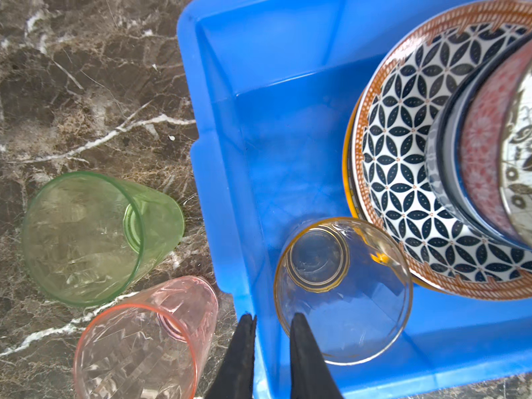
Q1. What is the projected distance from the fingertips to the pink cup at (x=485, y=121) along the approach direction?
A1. 5.2 cm

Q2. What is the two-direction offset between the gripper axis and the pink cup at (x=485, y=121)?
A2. 10.6 cm to the right, then 7.1 cm up

